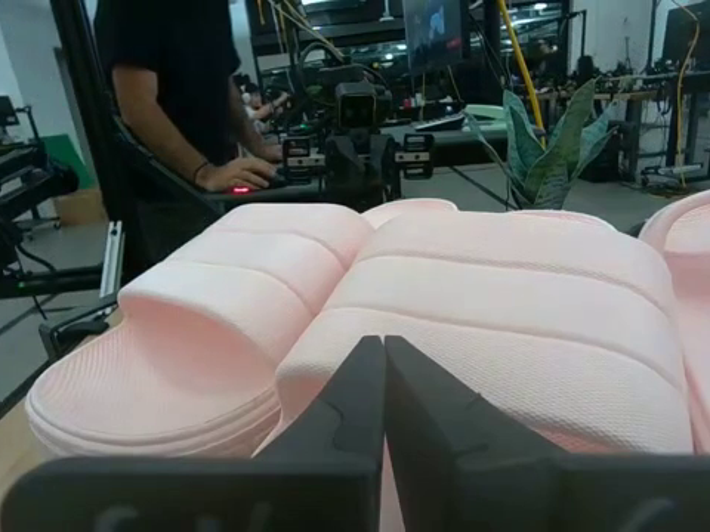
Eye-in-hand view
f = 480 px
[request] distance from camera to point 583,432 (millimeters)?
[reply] Roughly 93 mm from the viewpoint.
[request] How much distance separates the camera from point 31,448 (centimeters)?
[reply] Maybe 40.1 cm.
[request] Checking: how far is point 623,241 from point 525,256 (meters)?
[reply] Somewhere around 0.029 m.
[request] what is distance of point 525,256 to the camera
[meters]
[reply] It's roughly 0.133 m from the lens.
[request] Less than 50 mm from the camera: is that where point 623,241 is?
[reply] no
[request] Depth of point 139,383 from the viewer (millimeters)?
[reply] Maybe 149 mm.
